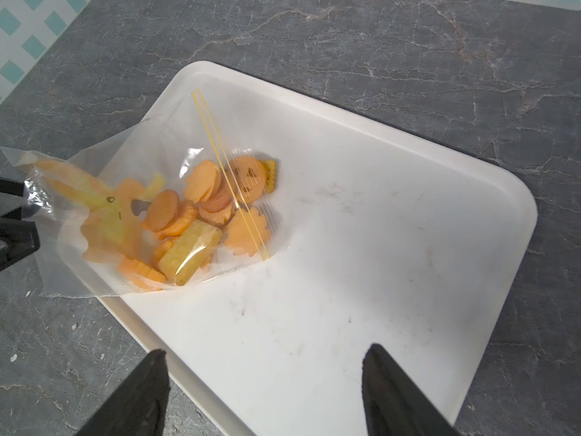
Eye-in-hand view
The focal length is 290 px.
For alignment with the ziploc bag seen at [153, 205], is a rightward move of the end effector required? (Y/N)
N.
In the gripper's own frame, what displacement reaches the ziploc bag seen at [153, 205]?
Left 104 mm, down 34 mm and forward 184 mm.
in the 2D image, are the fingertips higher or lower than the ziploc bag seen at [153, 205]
Lower.
